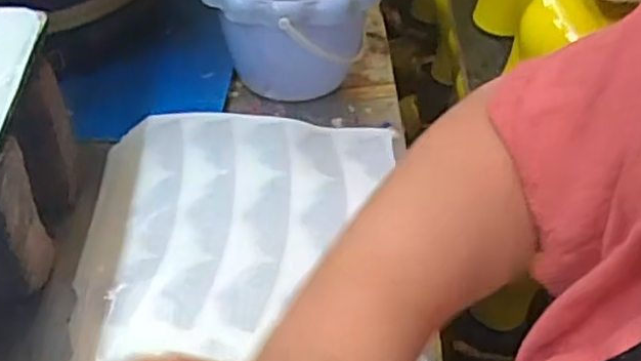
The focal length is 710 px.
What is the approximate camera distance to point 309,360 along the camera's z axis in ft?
0.87

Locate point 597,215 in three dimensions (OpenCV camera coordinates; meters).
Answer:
(0.119, 0.016, 0.317)

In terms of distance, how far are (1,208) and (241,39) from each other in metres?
0.27

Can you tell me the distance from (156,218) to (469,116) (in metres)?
0.28

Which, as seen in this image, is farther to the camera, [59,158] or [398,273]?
[59,158]

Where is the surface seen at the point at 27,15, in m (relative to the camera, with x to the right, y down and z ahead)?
(-0.212, -0.118, 0.507)

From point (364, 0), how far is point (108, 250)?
290 mm

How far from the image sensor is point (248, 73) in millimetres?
670

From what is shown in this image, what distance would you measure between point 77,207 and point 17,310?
0.13 metres

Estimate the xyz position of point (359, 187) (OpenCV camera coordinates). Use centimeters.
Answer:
(3.1, 0.6, 58.3)

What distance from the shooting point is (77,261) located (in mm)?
532

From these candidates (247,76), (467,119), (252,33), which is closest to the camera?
(467,119)

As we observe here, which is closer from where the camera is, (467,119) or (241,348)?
(467,119)

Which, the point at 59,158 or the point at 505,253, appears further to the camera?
the point at 59,158

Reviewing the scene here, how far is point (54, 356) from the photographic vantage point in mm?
471

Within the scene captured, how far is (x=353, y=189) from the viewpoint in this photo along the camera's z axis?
1.897 feet

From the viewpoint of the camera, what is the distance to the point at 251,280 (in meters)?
0.51

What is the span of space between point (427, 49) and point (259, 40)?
0.81 metres

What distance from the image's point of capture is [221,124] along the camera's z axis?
2.049 ft

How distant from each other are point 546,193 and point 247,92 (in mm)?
402

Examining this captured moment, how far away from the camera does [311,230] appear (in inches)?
21.67

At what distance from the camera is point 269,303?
1.609 ft

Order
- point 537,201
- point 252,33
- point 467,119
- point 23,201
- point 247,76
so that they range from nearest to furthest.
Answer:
point 537,201, point 467,119, point 23,201, point 252,33, point 247,76
